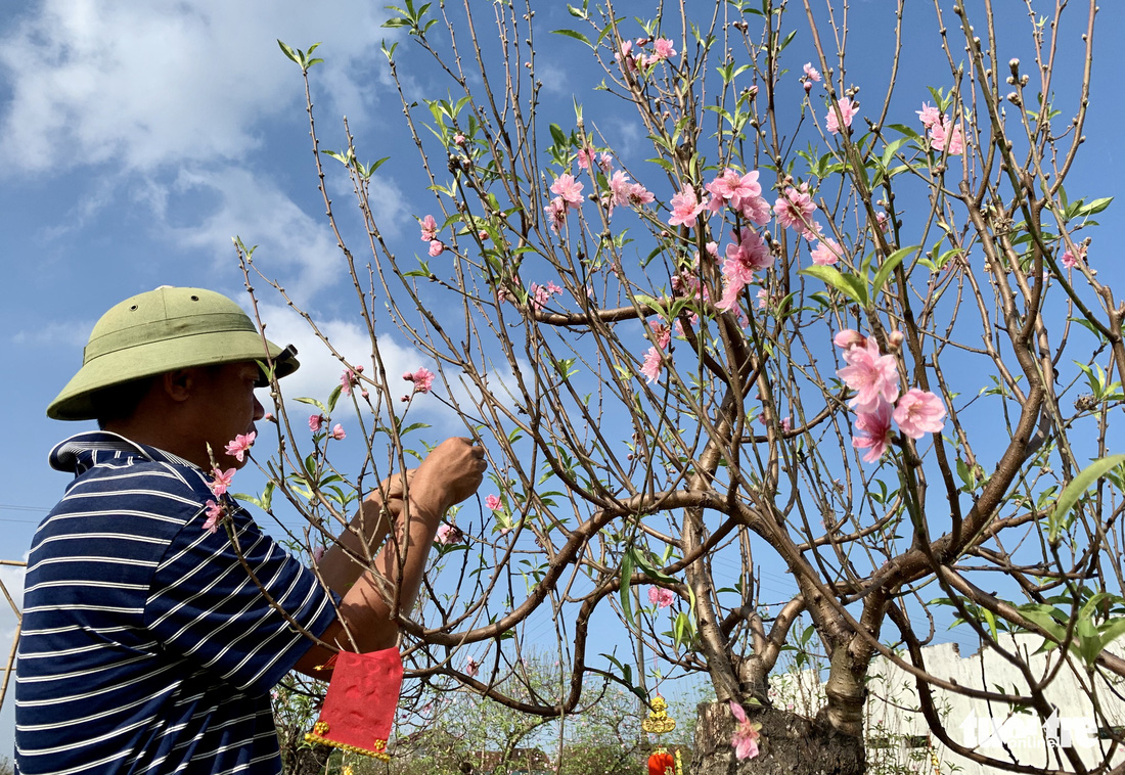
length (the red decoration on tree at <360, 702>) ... 130 millimetres.
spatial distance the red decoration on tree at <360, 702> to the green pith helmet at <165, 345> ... 542 millimetres.
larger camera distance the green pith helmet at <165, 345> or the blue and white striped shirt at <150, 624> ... The green pith helmet.
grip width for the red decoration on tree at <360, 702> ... 84 millimetres.
